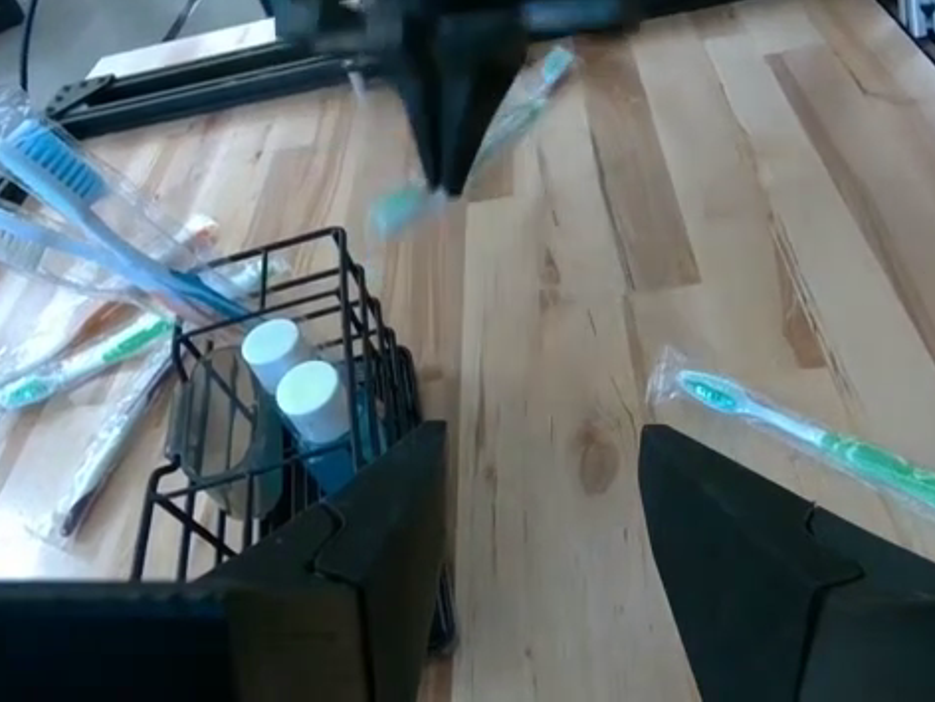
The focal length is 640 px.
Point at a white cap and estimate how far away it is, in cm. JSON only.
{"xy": [311, 395], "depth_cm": 21.7}
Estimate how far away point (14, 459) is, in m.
0.369
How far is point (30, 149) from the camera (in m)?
0.189
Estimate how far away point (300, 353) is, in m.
0.236
